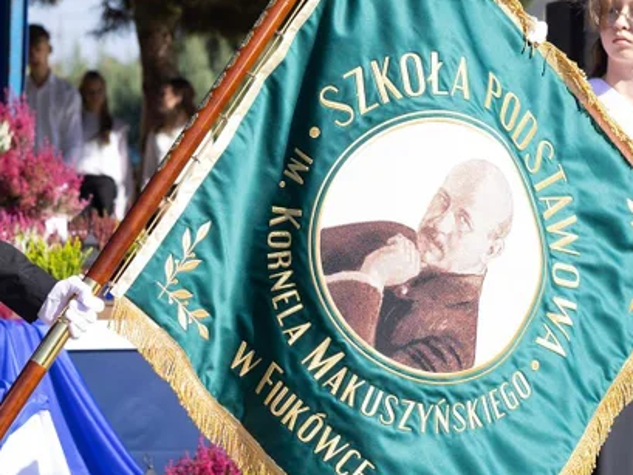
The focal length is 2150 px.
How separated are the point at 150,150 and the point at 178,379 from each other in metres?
10.4

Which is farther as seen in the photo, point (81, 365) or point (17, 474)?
point (81, 365)

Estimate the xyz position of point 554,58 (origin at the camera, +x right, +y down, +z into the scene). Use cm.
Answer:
(53, -40, 479)

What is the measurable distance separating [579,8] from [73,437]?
2.40m

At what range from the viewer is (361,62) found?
4.57 metres

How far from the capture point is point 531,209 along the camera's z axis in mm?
4724

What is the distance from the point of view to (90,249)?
832 centimetres

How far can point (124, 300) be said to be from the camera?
172 inches

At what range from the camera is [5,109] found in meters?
8.85

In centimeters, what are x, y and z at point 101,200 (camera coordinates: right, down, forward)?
(-127, -22, 1265)

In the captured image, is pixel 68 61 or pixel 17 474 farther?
pixel 68 61

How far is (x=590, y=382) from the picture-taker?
188 inches

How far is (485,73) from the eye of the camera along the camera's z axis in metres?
4.70

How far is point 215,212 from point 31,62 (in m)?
9.17

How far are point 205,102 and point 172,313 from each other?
0.45m

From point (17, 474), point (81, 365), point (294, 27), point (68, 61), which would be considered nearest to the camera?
point (294, 27)

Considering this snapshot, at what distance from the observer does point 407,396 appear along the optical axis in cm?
456

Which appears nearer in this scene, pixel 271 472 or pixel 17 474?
pixel 271 472

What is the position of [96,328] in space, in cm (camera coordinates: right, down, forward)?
(-77, 32, 754)

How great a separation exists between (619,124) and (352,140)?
706 mm

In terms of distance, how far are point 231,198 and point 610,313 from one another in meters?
0.94

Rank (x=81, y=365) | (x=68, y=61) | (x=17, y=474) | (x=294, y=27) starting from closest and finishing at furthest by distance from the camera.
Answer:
1. (x=294, y=27)
2. (x=17, y=474)
3. (x=81, y=365)
4. (x=68, y=61)

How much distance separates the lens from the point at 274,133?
4.53 metres
